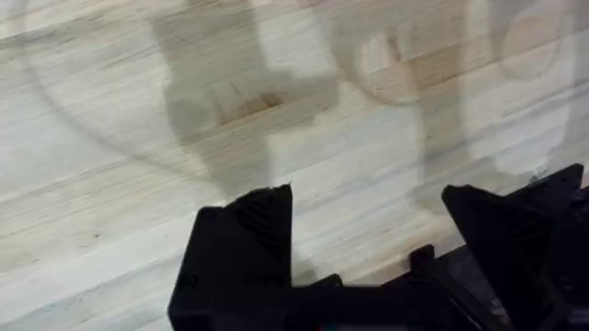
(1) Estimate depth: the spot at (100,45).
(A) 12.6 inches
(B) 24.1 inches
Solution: A
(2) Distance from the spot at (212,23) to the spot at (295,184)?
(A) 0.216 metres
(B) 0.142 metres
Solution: A
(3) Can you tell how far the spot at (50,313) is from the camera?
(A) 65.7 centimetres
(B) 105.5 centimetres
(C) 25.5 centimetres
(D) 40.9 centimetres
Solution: D
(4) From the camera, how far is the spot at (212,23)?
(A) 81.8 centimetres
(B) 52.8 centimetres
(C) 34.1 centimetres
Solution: C
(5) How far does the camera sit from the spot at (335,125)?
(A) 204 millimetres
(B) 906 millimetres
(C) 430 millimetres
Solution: C
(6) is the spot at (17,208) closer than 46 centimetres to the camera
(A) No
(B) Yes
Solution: B
